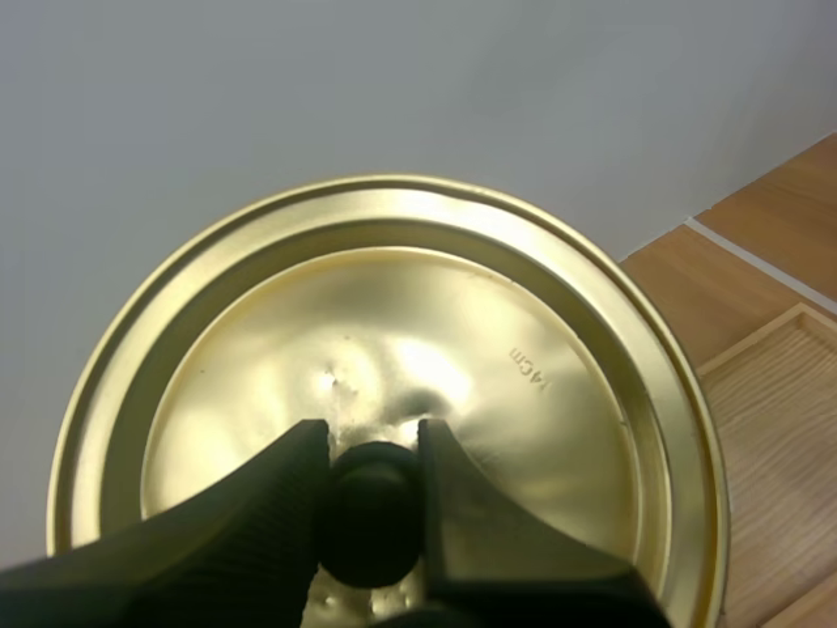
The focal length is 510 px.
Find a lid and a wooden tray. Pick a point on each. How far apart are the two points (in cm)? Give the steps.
Lid: pixel (373, 306), depth: about 14.4 cm
Wooden tray: pixel (772, 386), depth: about 40.8 cm
Offset in the image plane: about 30.1 cm
Depth offset = 40.8 - 14.4 = 26.4 cm
Total distance = sqrt(offset in the image plane^2 + depth offset^2) = sqrt(30.1^2 + 26.4^2) = 40.0 cm
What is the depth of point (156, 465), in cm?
14.2
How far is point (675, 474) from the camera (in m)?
0.126
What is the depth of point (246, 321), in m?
0.146
